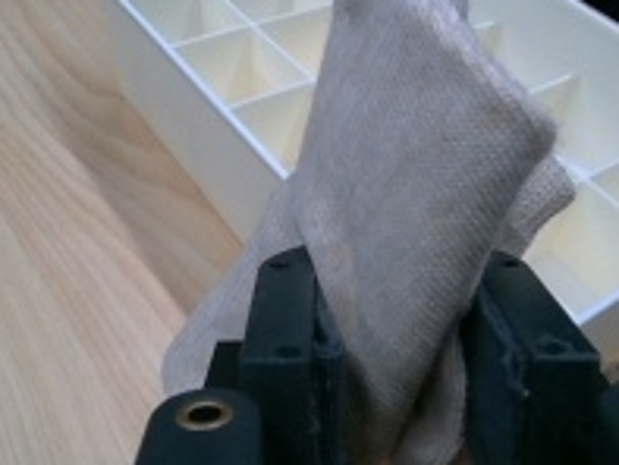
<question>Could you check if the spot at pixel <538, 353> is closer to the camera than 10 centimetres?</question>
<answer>Yes</answer>
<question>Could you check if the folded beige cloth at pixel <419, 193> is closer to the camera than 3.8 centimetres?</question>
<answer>No</answer>
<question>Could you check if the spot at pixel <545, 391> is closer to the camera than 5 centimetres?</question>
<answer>No</answer>
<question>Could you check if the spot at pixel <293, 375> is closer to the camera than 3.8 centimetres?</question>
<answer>No</answer>
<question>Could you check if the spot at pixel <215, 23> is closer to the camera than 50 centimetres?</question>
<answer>Yes</answer>
